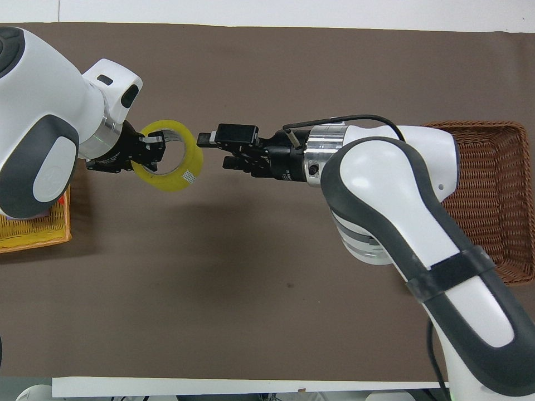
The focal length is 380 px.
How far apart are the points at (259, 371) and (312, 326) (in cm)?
14.9
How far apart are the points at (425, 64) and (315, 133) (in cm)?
55.4
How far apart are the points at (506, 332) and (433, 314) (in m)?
0.05
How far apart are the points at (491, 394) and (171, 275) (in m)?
0.63
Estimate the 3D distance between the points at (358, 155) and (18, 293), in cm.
76.9
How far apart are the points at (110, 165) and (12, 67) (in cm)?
22.2
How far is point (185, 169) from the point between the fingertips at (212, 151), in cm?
5.6
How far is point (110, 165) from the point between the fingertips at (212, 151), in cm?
17.0
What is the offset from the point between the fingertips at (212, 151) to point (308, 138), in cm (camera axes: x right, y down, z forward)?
13.1, -0.2, -11.6
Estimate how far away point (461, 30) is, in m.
0.89
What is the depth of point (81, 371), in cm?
81.9
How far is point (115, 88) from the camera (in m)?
0.47
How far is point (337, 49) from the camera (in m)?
0.88
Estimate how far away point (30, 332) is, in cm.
81.5
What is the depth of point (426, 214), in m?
0.34
